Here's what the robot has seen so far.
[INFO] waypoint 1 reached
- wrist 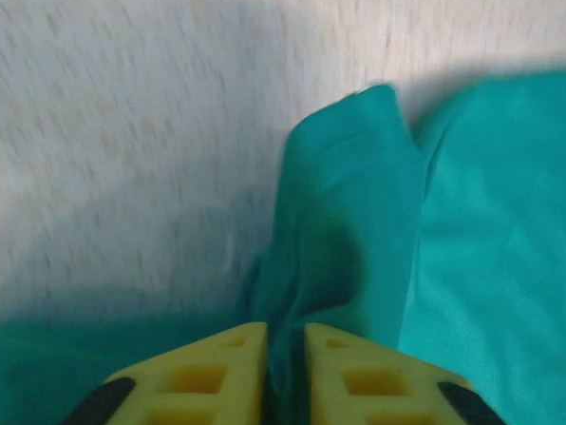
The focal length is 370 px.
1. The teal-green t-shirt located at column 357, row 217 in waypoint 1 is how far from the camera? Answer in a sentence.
It's about 11.5 cm away.
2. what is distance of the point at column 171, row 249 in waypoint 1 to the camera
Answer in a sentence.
It's 17.8 cm away.
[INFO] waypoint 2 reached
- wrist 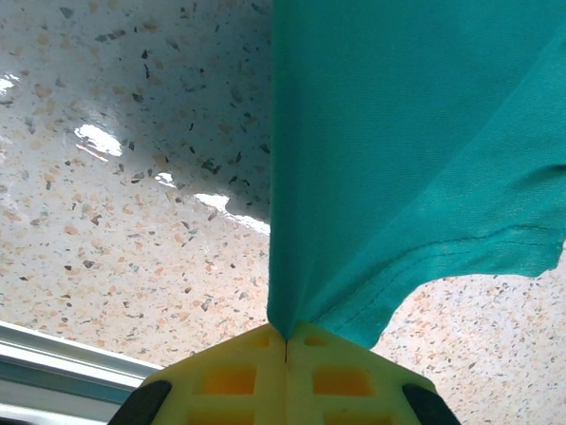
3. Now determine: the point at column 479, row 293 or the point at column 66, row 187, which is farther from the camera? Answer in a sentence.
The point at column 479, row 293 sits farther back.
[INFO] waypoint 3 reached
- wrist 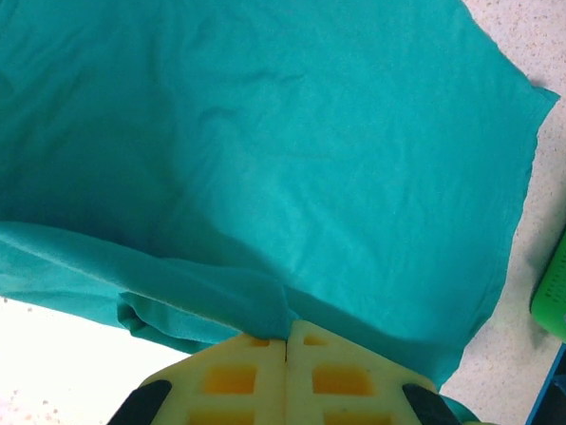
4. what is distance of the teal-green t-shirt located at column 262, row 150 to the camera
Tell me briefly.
Depth: 25.5 cm.
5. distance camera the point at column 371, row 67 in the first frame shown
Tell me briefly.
Estimated at 21.1 cm.
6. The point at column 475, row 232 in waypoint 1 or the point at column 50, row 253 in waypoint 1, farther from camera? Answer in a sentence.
The farther one is the point at column 475, row 232 in waypoint 1.
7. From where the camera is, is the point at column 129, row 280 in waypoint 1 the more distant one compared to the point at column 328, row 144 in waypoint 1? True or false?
True
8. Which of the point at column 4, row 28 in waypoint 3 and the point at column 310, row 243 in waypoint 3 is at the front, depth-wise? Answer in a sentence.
The point at column 4, row 28 in waypoint 3 is closest.
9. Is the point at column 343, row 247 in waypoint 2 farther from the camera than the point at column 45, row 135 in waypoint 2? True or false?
True
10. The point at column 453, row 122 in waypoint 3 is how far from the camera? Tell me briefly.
Maybe 35.1 cm.
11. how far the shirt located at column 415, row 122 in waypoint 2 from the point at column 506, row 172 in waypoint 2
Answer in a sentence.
I'd say 4.5 cm.
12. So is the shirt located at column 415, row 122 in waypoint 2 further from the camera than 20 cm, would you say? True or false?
False
